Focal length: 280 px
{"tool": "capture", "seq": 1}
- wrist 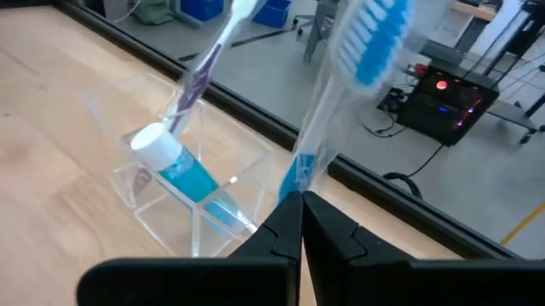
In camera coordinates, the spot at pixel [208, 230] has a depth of 8.5 inches.
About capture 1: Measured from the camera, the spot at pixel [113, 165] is 9.6 inches away.
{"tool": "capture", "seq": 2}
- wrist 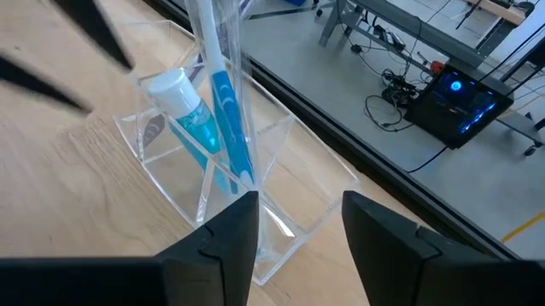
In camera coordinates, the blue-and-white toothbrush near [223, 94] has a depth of 4.6 inches.
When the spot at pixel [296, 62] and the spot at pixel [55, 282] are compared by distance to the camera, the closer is the spot at pixel [55, 282].
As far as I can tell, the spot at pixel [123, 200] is 7.4 inches from the camera.
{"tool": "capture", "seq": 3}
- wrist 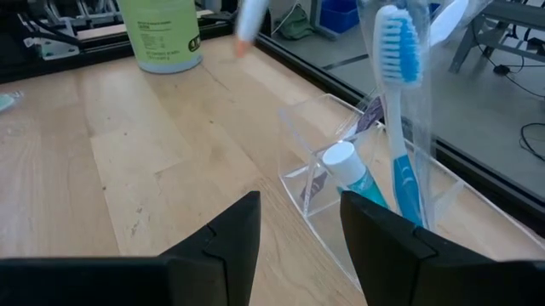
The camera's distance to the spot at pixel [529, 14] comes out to 69.0 inches.
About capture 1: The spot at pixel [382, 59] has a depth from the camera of 3.4 inches.
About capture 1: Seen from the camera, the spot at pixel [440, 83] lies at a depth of 74.9 inches.
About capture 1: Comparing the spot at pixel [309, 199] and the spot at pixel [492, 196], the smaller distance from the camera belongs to the spot at pixel [309, 199].
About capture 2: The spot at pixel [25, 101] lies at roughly 8.4 inches from the camera.
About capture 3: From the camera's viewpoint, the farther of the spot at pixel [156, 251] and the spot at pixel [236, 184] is the spot at pixel [236, 184].
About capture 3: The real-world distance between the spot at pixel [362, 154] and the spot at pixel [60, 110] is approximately 15.2 inches.
